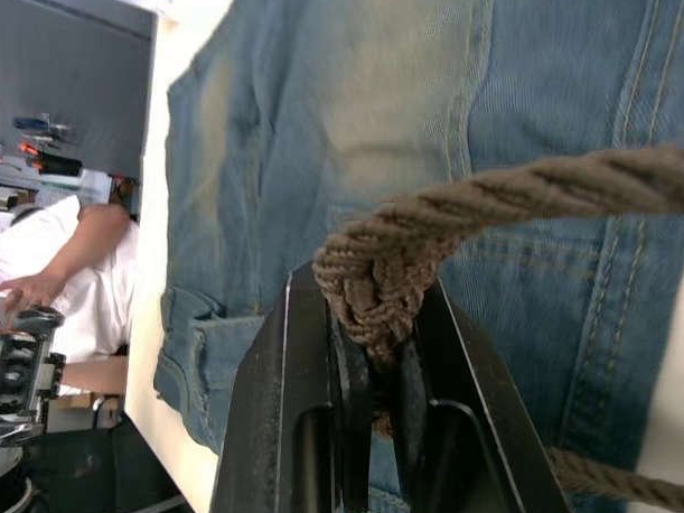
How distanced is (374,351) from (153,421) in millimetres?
531

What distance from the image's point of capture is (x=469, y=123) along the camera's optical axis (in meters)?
0.178

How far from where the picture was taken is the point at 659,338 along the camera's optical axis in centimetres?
11.9

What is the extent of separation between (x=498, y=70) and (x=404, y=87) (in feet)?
0.168

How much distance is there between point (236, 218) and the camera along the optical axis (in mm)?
335

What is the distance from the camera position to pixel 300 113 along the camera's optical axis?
0.905 ft

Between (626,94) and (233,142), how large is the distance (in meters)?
0.283

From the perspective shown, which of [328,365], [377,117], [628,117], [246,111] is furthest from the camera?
[246,111]

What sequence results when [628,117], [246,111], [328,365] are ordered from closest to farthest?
[328,365] → [628,117] → [246,111]

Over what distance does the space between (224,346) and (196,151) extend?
0.213 meters

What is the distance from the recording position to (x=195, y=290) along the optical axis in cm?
40.0

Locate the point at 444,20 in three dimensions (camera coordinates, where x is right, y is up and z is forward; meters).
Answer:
(0.046, 0.105, 0.195)

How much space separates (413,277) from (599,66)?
0.120 metres

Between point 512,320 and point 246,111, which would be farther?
point 246,111

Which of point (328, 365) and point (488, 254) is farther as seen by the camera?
point (488, 254)

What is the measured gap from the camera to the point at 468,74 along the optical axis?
182 millimetres

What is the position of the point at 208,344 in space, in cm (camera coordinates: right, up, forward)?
(-10.4, -6.9, 34.2)

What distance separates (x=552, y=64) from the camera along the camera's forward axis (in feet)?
0.494

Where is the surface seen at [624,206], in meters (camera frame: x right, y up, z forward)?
(0.036, 0.006, 0.057)

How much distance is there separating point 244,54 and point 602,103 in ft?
0.940

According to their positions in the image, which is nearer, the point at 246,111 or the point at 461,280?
the point at 461,280

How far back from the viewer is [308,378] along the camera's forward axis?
0.193 feet

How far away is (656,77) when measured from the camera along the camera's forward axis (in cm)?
12.2
